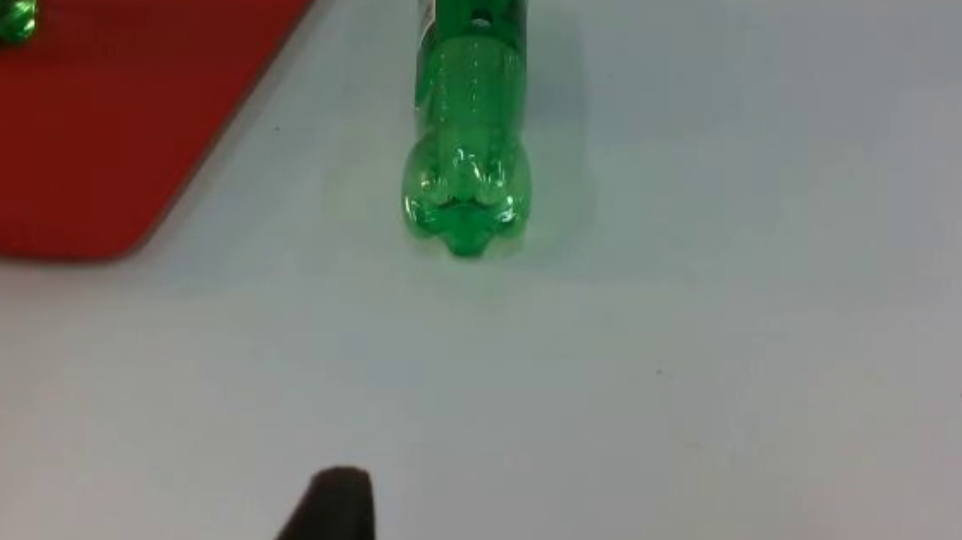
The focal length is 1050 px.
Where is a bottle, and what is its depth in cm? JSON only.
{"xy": [465, 179], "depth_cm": 47.5}
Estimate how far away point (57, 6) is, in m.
0.648
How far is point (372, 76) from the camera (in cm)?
59.7
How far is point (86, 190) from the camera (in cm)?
54.5
